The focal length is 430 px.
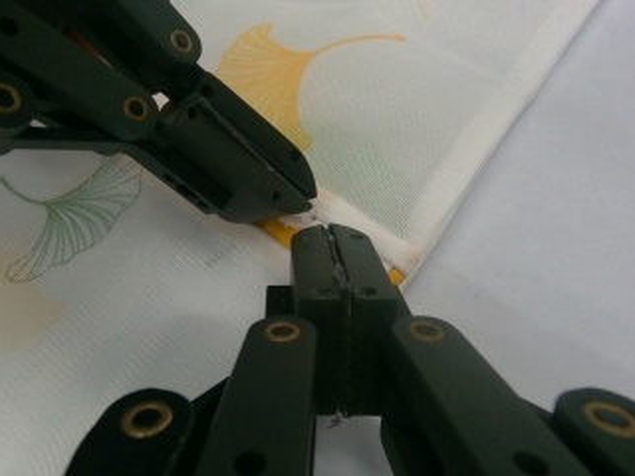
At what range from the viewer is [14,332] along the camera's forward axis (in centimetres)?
12.1

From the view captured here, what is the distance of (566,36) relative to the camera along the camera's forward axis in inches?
5.57

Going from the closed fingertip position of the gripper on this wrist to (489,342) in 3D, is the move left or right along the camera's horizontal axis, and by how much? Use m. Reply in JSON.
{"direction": "right", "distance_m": 0.039}

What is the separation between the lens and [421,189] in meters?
0.124

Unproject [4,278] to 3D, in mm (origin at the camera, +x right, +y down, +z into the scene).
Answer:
(-99, 13, 130)

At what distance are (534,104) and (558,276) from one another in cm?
5.4

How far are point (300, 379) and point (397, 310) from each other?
22 millimetres

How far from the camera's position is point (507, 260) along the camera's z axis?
0.114m

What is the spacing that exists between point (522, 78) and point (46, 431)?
170 mm

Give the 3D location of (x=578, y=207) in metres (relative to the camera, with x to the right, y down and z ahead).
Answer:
(0.069, -0.008, 0.118)

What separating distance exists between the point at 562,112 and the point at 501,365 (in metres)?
0.078

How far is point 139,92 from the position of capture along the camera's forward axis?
8.4 centimetres

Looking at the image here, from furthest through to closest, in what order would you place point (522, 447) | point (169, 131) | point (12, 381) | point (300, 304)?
point (12, 381), point (169, 131), point (300, 304), point (522, 447)

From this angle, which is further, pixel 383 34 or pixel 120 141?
pixel 383 34

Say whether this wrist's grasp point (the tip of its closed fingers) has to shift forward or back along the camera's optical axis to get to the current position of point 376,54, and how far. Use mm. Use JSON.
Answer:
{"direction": "forward", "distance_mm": 35}

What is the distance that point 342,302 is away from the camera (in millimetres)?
67

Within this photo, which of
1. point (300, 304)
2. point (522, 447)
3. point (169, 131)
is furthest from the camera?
point (169, 131)

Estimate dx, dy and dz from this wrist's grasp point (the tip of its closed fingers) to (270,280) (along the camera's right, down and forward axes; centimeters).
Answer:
(-1.5, 0.5, 0.5)

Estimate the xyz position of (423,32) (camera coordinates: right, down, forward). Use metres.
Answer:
(0.036, -0.070, 0.149)

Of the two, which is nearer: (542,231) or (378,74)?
(542,231)

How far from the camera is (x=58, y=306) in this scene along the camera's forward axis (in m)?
0.123

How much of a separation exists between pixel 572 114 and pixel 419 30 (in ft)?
0.185

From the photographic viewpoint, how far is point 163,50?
3.57 inches

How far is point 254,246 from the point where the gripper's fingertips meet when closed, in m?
0.023

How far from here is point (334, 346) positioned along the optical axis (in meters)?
0.068

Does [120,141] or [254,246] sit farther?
[254,246]

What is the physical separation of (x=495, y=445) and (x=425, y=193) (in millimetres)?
86
